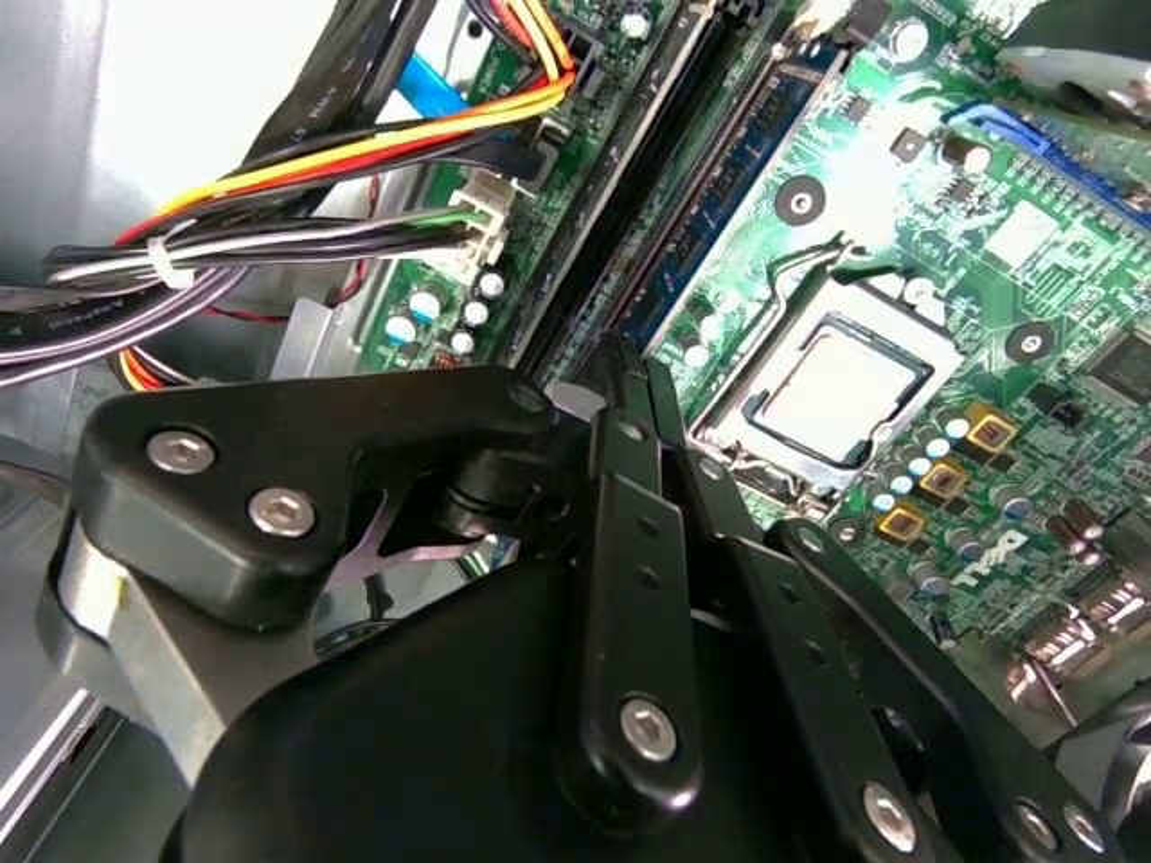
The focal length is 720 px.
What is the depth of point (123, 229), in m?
0.20
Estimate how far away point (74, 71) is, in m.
0.18
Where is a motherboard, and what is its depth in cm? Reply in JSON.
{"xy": [876, 256], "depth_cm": 17.6}
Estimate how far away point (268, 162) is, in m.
0.12
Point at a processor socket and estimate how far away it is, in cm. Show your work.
Position in the image: (829, 385)
Opposite edges: (770, 465), (897, 302)
Apparent size = √((897 − 770)² + (465 − 302)²) = 207 px
True size ≈ 5.5 cm
Distance = focal length × true size / apparent size = 720 × 5.5 / 207 = 19.1 cm
